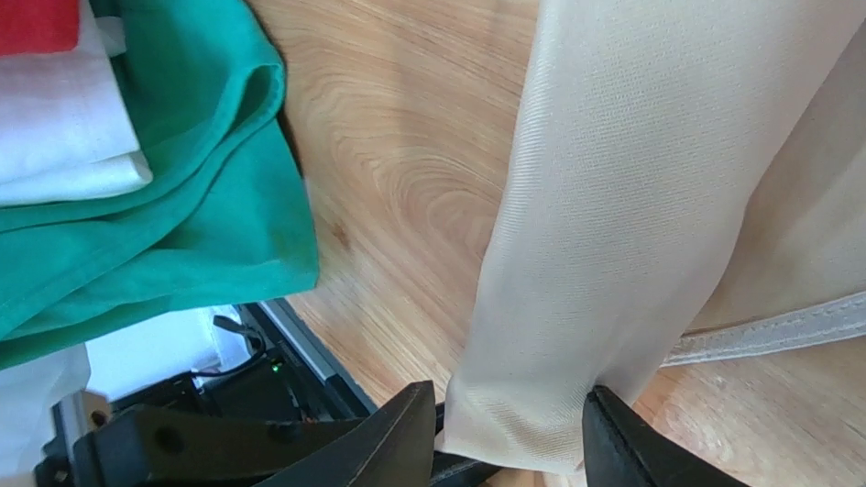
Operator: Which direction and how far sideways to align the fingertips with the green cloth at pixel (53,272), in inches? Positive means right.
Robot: -8.1
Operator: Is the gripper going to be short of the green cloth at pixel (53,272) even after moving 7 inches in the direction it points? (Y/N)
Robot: N
